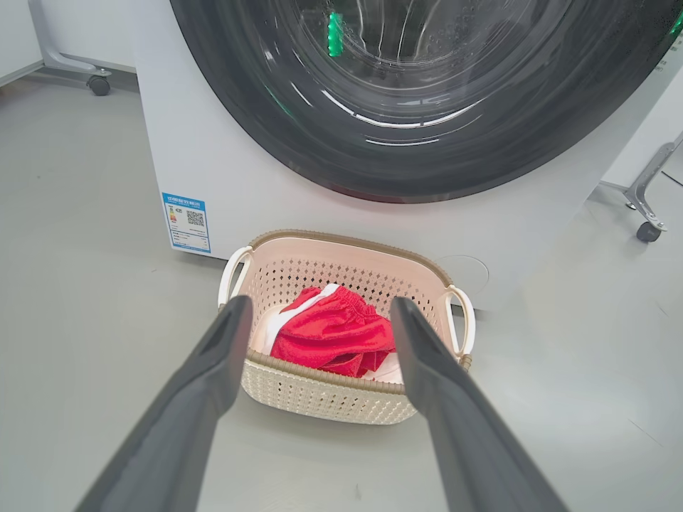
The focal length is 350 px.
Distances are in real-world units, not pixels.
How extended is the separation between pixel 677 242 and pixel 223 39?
1.433 meters

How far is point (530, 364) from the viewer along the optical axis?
61.1 centimetres

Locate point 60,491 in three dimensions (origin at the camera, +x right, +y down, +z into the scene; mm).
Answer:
(-260, 218, 287)

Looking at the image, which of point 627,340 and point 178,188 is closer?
point 178,188

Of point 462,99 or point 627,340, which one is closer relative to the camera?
point 462,99

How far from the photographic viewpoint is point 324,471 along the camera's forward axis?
0.383 m

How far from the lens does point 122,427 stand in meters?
0.342

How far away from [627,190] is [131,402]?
4.430ft

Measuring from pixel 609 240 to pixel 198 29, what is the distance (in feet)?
3.727

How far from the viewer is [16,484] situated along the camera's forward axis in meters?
0.277

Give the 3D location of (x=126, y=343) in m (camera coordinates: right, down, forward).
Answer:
(-0.263, 0.107, 0.406)

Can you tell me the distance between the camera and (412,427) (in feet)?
1.494

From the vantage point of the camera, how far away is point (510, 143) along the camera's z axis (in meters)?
0.365

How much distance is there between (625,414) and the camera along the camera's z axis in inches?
22.86

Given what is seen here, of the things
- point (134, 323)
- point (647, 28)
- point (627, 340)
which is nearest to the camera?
point (647, 28)

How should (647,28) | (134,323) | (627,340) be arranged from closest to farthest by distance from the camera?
1. (647,28)
2. (134,323)
3. (627,340)

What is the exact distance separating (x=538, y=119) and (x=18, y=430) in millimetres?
600

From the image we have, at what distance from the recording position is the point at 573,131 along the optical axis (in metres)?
0.345

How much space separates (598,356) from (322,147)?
0.674m

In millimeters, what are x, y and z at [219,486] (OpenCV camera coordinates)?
(-126, 240, 338)

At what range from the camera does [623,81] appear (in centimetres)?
31.0

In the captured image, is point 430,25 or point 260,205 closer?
point 430,25

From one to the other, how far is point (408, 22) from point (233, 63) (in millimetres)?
180
